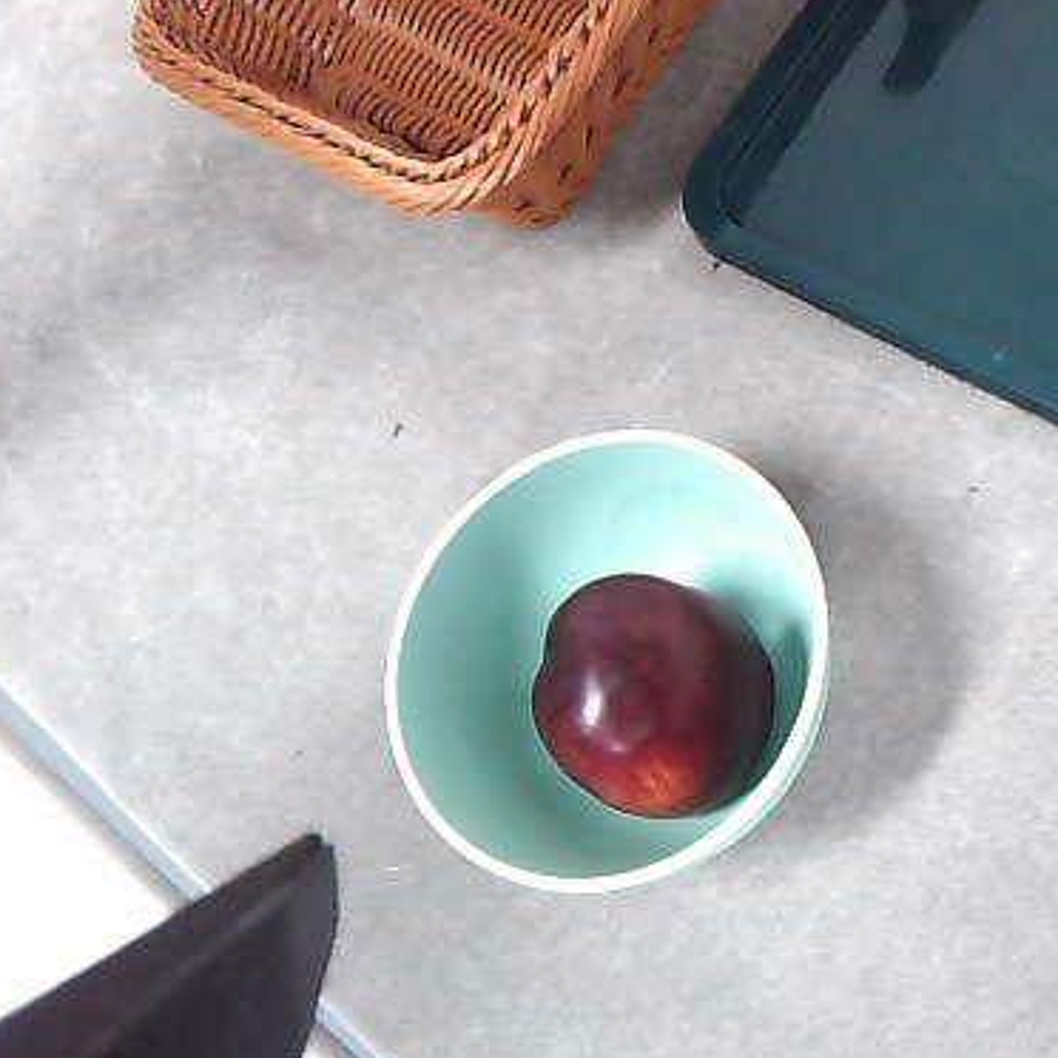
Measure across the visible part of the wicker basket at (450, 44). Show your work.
Actual size: about 18.4 cm
Edge pixels: (137, 55), (666, 55)
Size in pixels = 666 - 137 = 529 px
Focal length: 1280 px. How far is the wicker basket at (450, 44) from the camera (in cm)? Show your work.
Distance = focal length * actual size / size in pixels = 1280 * 18.4 / 529 = 44.5 cm
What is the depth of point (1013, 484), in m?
0.361
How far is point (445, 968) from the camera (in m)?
0.367
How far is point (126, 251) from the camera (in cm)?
51.3
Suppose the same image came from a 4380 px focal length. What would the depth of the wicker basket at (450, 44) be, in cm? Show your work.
Distance = focal length * actual size / size in pixels = 4380 * 18.4 / 529 = 152.3 cm
